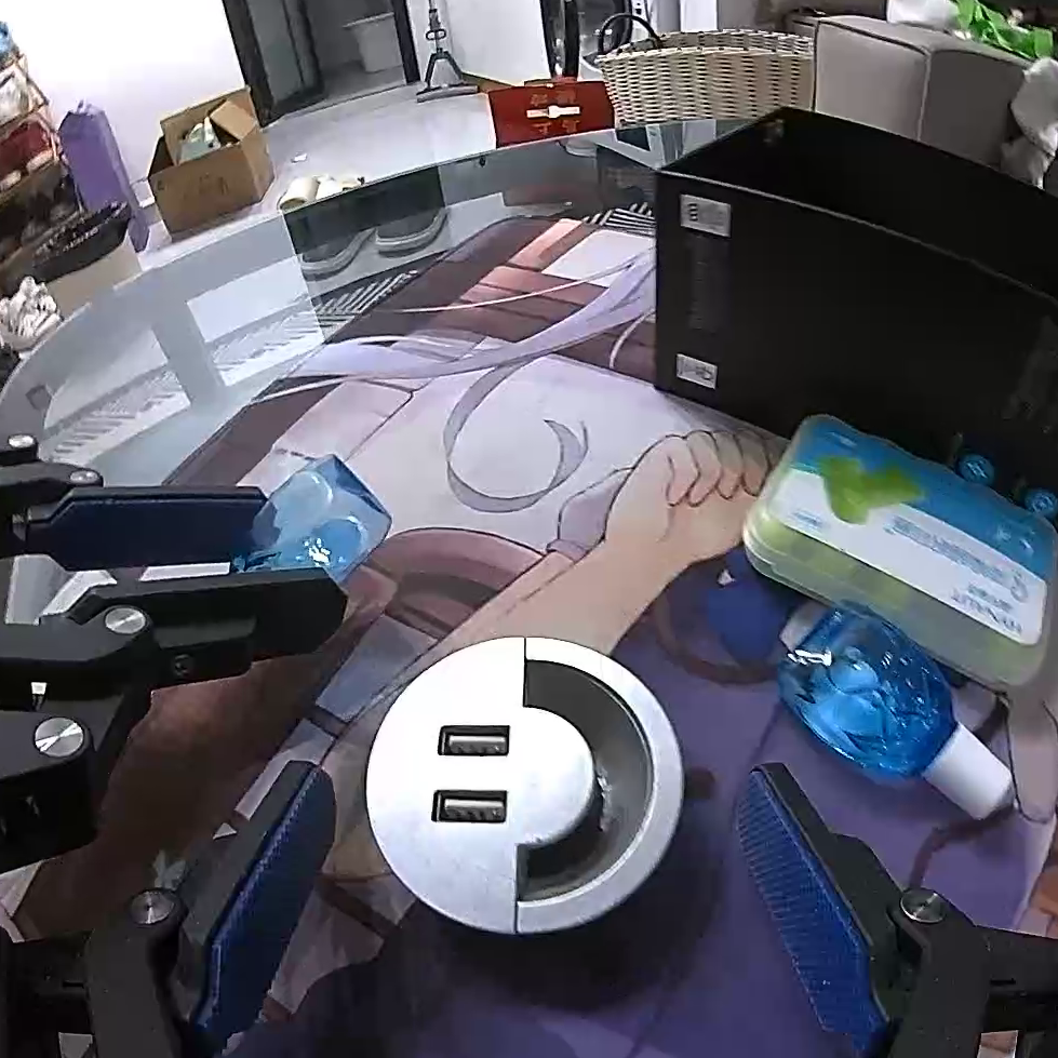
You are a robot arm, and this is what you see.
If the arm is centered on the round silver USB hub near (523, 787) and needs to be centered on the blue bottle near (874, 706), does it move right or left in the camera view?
right
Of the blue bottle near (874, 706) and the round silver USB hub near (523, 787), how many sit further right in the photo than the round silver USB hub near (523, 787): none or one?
one
